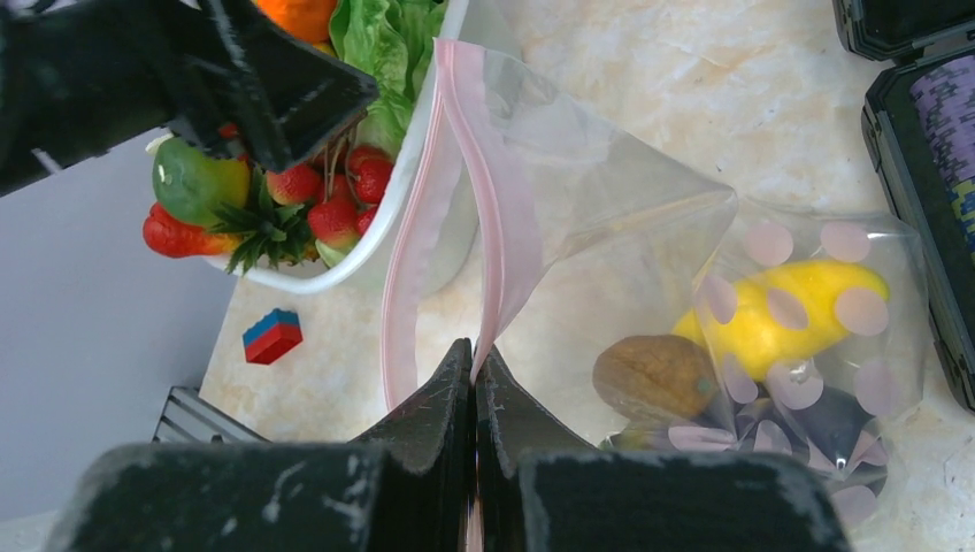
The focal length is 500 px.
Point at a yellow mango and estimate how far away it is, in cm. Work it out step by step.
Location: (753, 336)
Edges: (710, 349), (873, 270)
Apparent size = sqrt((873 - 710)^2 + (349 - 270)^2) = 181 px
Real size: about 10.0 cm
Distance from the camera = focal length * real size / apparent size = 500 * 10.0 / 181 = 27.6 cm
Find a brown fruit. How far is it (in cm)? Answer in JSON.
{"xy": [654, 382], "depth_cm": 27.2}
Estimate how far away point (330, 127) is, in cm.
27.2
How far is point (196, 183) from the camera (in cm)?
37.4
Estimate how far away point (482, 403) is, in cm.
9.7
